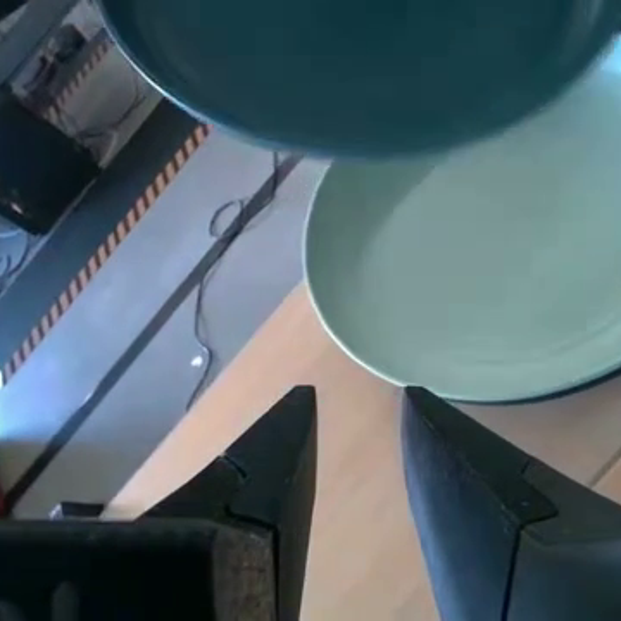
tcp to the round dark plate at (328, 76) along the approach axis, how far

91mm.

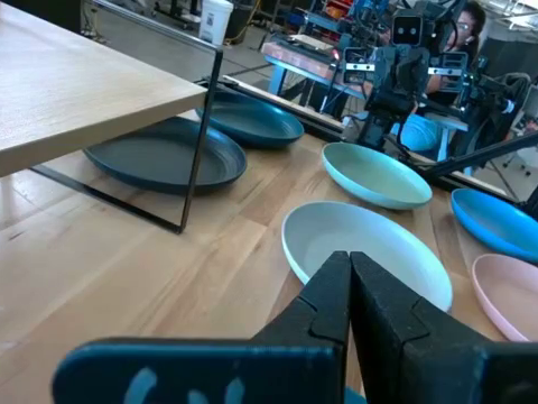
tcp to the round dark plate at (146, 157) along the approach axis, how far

344mm.

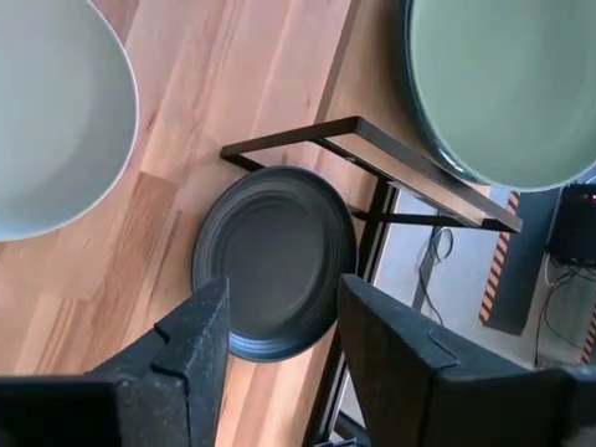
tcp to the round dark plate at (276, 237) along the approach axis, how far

292mm.

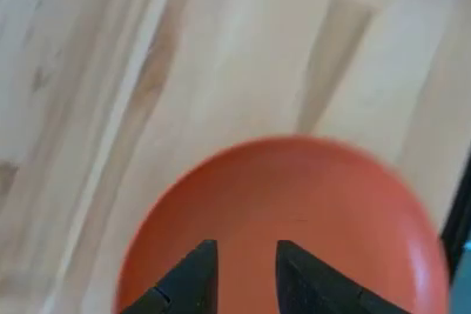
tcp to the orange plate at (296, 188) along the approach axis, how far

124mm.

